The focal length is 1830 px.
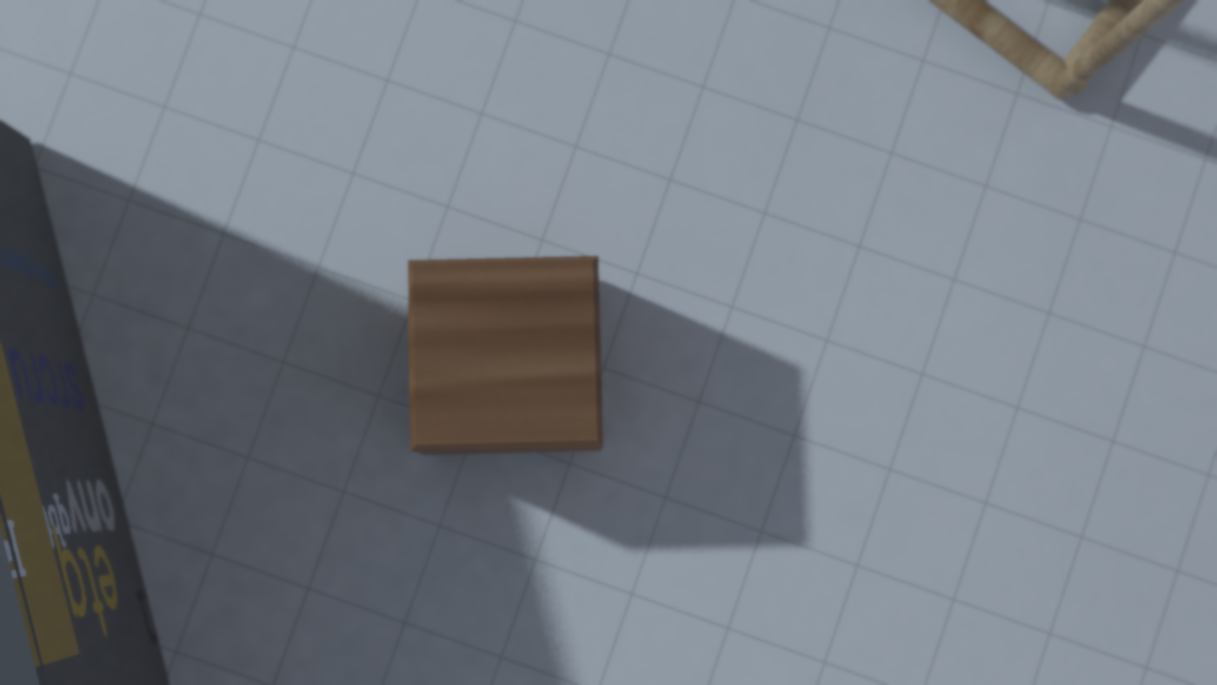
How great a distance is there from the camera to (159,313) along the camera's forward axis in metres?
0.300

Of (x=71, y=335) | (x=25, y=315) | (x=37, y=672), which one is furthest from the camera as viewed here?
(x=71, y=335)

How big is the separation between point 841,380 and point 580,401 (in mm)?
52

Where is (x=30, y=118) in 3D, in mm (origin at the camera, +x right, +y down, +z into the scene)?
(-95, -37, 302)

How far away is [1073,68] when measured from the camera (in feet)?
0.954

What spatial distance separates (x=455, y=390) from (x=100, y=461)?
6.1 cm

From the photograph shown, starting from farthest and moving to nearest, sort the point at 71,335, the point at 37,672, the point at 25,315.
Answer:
the point at 71,335
the point at 25,315
the point at 37,672

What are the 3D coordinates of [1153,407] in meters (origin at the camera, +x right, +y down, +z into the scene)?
(0.090, 0.011, 0.301)

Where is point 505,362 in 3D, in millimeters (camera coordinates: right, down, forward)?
(-15, 3, 271)

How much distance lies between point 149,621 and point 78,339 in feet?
0.154

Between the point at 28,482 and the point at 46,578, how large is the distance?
13 millimetres

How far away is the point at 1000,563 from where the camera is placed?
299 mm

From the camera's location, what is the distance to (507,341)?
27.2cm

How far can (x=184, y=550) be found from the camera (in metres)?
0.297

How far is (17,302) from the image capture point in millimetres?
267

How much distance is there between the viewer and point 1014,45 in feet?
0.983

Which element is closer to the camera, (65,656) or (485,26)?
(65,656)

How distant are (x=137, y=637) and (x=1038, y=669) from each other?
143 mm

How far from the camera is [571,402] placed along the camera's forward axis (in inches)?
10.67

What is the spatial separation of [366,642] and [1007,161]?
13.2 cm

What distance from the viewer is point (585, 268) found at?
0.273 metres

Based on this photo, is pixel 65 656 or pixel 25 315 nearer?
pixel 65 656

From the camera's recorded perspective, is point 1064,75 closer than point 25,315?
No
